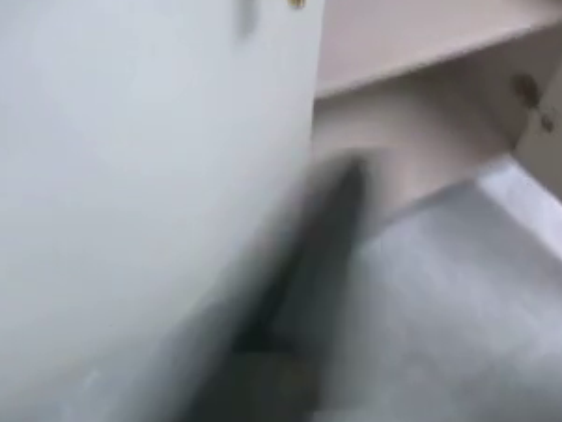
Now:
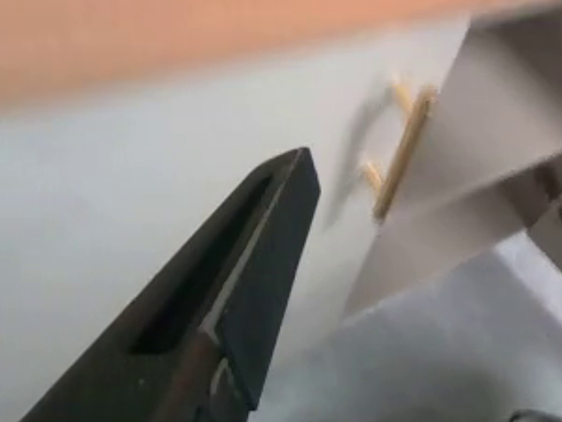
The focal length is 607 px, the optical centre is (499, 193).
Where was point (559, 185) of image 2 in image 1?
[538, 91]
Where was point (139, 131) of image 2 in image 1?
out of view
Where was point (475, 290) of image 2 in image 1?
[462, 227]
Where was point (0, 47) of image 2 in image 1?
out of view
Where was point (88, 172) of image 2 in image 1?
out of view
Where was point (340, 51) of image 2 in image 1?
out of view
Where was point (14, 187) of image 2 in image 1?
out of view
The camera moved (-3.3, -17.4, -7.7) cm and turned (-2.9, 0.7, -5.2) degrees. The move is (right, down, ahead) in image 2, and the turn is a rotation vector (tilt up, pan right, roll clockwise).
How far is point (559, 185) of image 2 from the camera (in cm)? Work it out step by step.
Match in image 1: (538, 91)
Lens distortion: small
With the camera's turn undone = (538, 91) rotated by (2.9, -0.7, 5.2) degrees = (541, 63)
Disparity in y = 63 - 185 = -122 px
Pixels from centre = 63 - 193 = -130 px
Depth = (focal length × move down - pixels from centre × move ahead) / disparity = (607 × (-17.4) - (-130) × (-7.7)) / (-122) = (-10561.8 - 1001) / (-122) = -11562.8 / (-122) = 94.8 cm
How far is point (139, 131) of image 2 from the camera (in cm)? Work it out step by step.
Match in image 1: out of view, so can't triangulate
Estimated depth ≈ 23.8 cm
